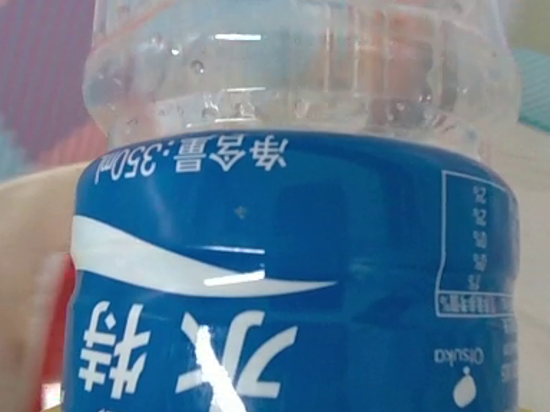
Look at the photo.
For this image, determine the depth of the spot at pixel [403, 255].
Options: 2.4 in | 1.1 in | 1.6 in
2.4 in
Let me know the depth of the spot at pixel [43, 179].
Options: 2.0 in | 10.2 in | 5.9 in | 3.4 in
10.2 in
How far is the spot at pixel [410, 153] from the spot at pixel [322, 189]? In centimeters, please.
1.2 cm.
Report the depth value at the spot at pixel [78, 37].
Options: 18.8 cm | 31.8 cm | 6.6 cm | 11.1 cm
31.8 cm
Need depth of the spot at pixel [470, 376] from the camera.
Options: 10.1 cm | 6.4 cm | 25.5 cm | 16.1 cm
6.4 cm
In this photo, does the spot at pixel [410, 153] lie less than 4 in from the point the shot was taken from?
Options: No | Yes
Yes
